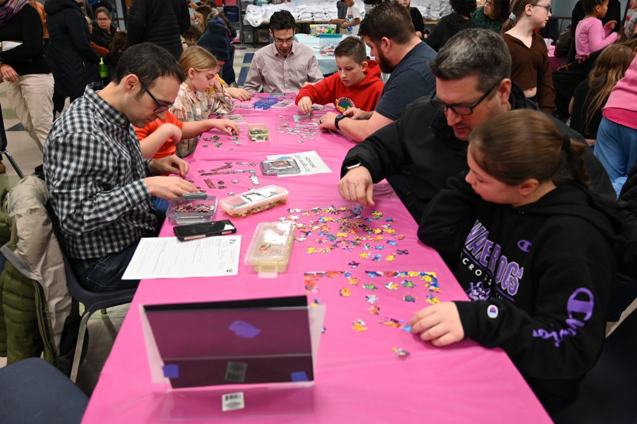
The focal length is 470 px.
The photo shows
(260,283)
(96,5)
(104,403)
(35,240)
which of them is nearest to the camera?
(104,403)

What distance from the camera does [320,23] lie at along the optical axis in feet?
35.4

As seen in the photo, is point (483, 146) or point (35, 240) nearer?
point (483, 146)

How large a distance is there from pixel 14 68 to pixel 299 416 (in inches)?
166

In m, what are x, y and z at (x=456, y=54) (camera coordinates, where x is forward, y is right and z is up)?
(1.59, 0.47, 0.54)

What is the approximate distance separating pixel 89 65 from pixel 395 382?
4696 mm

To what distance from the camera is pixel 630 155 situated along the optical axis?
2.99m

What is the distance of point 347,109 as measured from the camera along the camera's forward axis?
3117 millimetres

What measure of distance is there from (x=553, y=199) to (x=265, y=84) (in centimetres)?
355

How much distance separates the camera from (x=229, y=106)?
136 inches

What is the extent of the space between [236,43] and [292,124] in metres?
10.1

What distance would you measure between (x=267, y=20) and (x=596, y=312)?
36.4ft

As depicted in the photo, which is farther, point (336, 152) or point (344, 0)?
point (344, 0)

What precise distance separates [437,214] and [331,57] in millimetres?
4546

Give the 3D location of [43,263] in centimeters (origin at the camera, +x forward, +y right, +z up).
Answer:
(168, -99, -18)

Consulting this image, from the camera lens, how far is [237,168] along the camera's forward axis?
229cm

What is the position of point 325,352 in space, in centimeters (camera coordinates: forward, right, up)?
(110, 2, -33)

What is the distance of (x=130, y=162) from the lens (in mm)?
1919

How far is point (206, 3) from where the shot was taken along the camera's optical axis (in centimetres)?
741

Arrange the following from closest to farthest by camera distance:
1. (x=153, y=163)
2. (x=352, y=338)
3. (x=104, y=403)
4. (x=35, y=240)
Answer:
(x=104, y=403), (x=352, y=338), (x=35, y=240), (x=153, y=163)

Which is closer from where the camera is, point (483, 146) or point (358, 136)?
point (483, 146)

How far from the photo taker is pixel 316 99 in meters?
3.55

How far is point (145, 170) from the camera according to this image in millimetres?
2287
